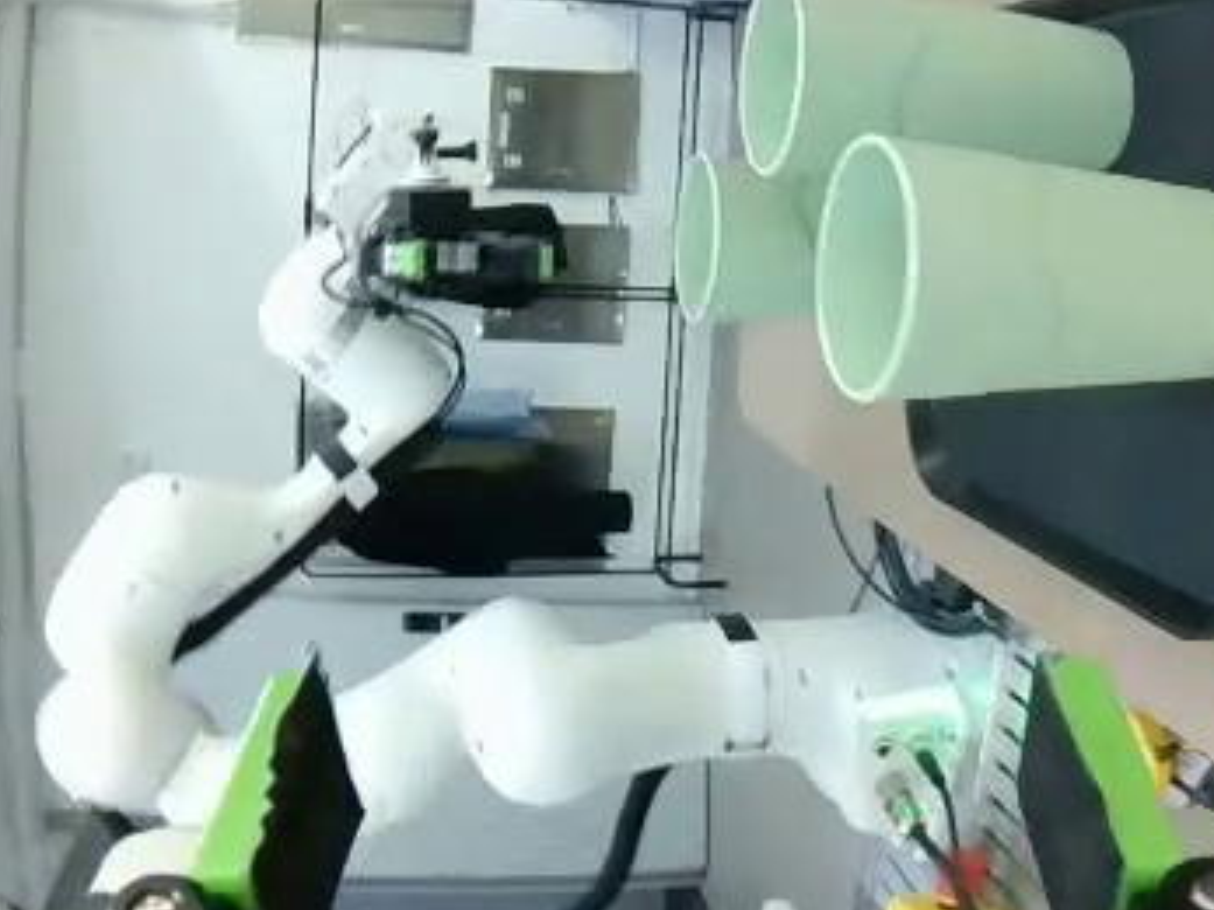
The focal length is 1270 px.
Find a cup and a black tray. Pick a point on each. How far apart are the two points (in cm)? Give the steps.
Cup: pixel (974, 271), depth ≈ 37.2 cm
Black tray: pixel (1166, 495), depth ≈ 48.5 cm
Gap across the image ≈ 13.8 cm
Depth gap = 48.5 − 37.2 = 11.3 cm
Distance = √(gap across the image² + depth gap²) = √(13.8² + 11.3²) = 17.8 cm
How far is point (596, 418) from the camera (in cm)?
430.2
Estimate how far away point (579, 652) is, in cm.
90.2
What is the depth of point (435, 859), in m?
4.26
